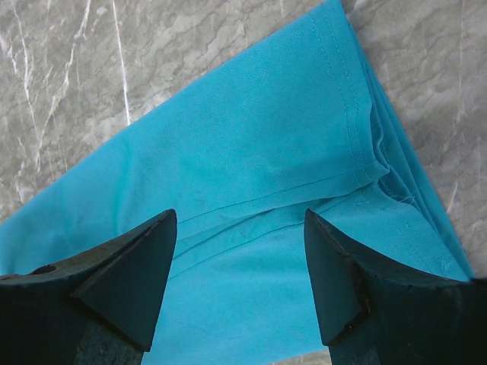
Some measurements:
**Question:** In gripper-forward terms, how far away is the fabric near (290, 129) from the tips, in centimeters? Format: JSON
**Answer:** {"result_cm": 7.0}

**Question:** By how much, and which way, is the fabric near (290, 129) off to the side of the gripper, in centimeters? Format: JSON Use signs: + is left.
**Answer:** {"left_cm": -3.1}

